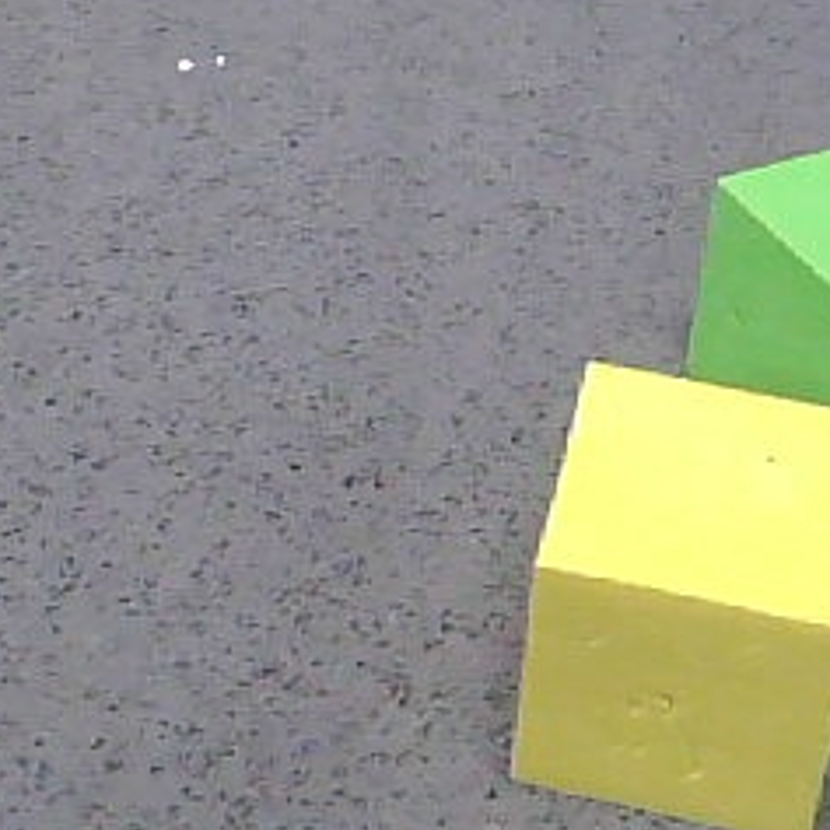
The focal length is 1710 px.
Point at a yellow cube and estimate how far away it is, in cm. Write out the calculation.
Location: (702, 565)
Edges: (651, 807), (747, 394)
Apparent size = √((747 - 651)² + (807 - 394)²) = 424 px
Actual size ≈ 8.2 cm
Depth = focal length · actual size / apparent size = 1710 · 8.2 / 424 = 33.1 cm
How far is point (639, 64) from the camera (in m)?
0.593
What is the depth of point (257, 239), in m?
0.491
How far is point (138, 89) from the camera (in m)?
0.555
